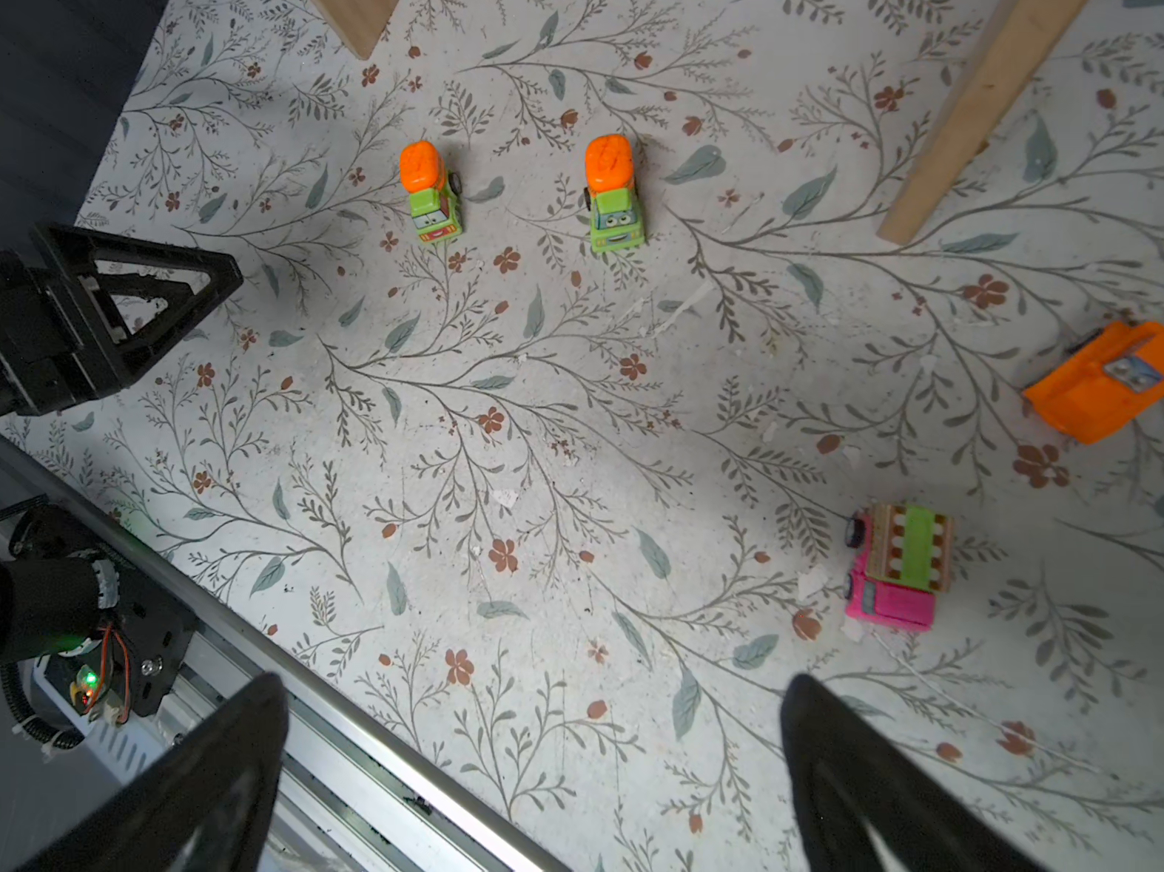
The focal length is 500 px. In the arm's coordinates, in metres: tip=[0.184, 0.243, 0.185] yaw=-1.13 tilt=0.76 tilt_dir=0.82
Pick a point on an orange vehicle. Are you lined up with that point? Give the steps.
Orange vehicle: pixel (1111, 381)
Where the gripper would land if lowered straight down: (645, 598)
Gap right in the image ≈ 0.183 m
Gap up in the image ≈ 0.082 m
Image right, in the arm's axes = (cos(yaw), sin(yaw)) = (cos(-1.13), sin(-1.13)) = (0.427, -0.904)
Image up, in the arm's axes = (-sin(yaw), cos(yaw)) = (0.904, 0.427)
Move = gap right · image right + gap up · image up = 0.183 · (0.427, -0.904) + 0.082 · (0.904, 0.427) = (0.152, -0.130) m
Target = tip + move = (0.184, 0.243) + (0.152, -0.130) = (0.336, 0.113) m
Length of the move = √(0.152² + (-0.130)²) = 0.200 m
Lined up (within 0.02 m)? 0.200 ≥ 0.02, so no
